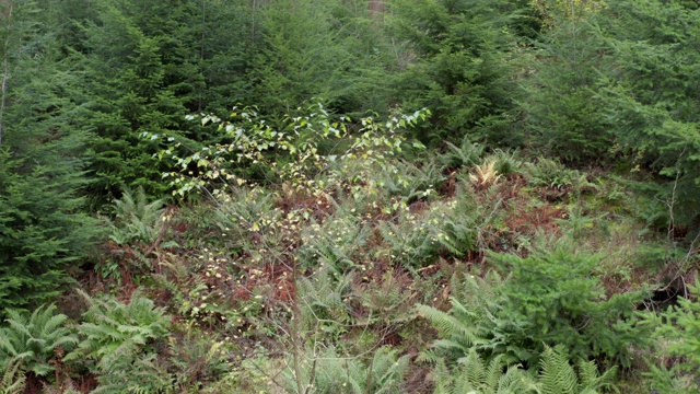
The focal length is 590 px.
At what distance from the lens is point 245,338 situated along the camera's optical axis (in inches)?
280

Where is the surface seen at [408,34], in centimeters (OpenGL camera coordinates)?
(105, 292, -1060)

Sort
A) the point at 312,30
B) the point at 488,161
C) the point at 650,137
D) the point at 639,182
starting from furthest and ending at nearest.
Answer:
the point at 312,30 > the point at 488,161 > the point at 639,182 > the point at 650,137

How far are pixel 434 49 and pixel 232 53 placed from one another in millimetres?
3595

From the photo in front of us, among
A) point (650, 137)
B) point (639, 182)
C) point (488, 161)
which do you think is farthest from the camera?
point (488, 161)

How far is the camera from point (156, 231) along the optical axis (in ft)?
27.8

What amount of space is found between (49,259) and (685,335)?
6.68m

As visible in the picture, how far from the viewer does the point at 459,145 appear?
10.3 metres

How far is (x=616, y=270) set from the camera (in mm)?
6441

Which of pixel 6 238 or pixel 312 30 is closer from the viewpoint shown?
pixel 6 238

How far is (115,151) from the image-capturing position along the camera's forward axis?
29.7 feet

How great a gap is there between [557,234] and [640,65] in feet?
7.50

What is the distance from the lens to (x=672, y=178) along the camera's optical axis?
716cm

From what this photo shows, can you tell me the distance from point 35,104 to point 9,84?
361 millimetres

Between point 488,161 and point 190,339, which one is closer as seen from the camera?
point 190,339

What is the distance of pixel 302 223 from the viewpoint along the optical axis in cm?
806

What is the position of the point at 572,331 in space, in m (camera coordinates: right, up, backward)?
(1.97, -1.19, -5.22)

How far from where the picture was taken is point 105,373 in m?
6.43

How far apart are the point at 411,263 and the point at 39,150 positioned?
486 cm

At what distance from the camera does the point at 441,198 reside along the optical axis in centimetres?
941

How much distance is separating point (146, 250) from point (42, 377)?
7.00 feet

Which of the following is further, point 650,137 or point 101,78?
point 101,78

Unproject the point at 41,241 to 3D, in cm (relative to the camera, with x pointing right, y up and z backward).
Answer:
(-372, -53, -710)
